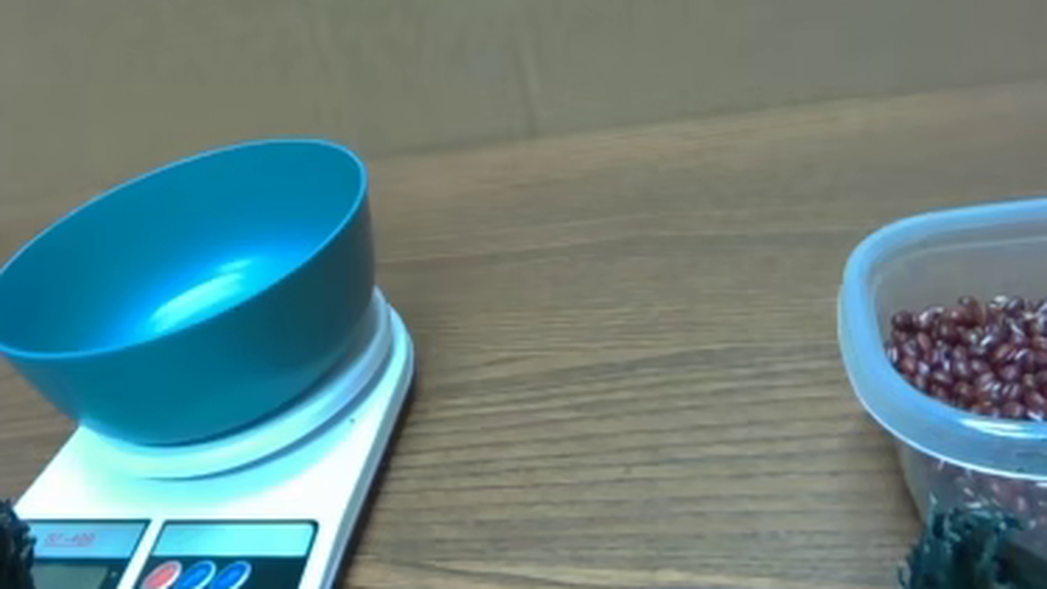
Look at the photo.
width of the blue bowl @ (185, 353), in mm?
141

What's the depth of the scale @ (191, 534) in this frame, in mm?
343

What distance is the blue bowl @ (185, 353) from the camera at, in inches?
12.7

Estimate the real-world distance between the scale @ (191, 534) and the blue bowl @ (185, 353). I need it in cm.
7.5

